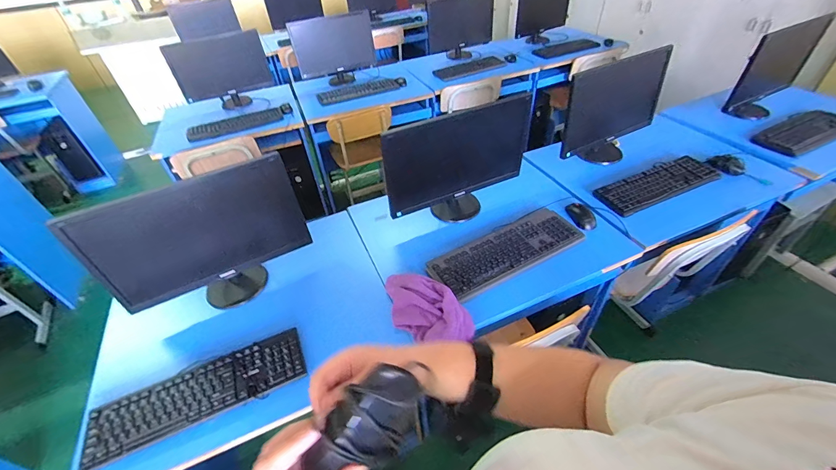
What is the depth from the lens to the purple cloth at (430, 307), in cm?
87.4
